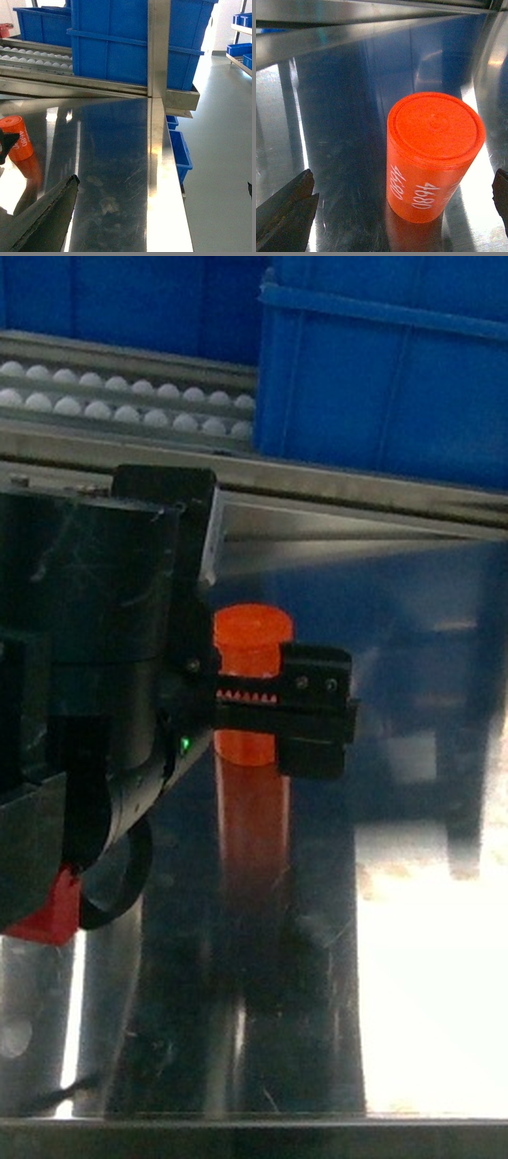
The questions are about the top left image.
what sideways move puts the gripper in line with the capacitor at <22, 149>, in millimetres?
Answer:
260 millimetres to the left
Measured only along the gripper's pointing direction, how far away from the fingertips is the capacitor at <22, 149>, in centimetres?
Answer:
28 centimetres
